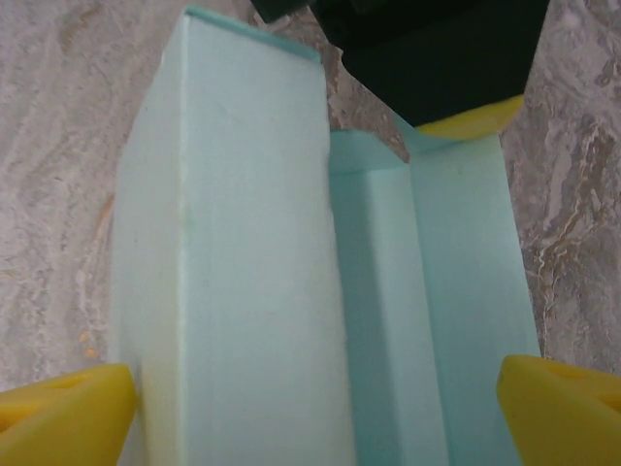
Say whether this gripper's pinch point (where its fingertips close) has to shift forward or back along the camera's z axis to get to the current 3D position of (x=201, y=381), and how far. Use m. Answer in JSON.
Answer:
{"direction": "back", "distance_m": 0.023}

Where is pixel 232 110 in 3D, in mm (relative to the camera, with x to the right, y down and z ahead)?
(-18, -28, 87)

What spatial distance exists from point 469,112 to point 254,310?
99mm

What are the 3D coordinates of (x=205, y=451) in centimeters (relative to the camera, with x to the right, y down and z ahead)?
(-1.9, 4.0, 6.8)

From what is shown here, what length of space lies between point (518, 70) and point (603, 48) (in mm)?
297

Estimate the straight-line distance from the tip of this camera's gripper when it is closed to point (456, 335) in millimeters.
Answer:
85

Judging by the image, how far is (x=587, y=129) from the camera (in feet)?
0.94

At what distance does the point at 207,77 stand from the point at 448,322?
0.429 feet

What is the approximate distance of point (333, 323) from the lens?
8.6cm

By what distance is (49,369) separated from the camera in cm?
15.4

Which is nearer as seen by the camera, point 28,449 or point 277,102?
point 28,449

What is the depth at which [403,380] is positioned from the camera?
0.16 metres

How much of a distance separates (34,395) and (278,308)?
0.05m

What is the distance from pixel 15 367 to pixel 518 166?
29.8 centimetres

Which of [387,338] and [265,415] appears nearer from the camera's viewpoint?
[265,415]

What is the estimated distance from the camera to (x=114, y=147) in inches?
7.19

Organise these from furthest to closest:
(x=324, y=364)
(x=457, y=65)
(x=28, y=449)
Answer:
(x=457, y=65)
(x=324, y=364)
(x=28, y=449)

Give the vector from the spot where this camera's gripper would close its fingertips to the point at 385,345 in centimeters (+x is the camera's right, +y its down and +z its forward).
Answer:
(3.0, 1.2, 6.8)

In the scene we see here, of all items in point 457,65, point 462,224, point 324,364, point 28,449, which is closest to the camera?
point 28,449

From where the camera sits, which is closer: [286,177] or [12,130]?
[286,177]

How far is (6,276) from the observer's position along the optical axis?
0.517 ft

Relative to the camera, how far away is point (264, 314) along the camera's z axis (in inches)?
3.12

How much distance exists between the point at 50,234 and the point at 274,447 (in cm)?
14.8

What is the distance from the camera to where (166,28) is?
20.5 cm

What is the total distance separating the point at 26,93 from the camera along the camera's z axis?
0.579 feet

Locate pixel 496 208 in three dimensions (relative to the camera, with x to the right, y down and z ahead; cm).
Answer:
(7.2, -1.0, 14.7)

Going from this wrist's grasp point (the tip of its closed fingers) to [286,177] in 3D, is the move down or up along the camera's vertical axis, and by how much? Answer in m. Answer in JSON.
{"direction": "up", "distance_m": 0.049}
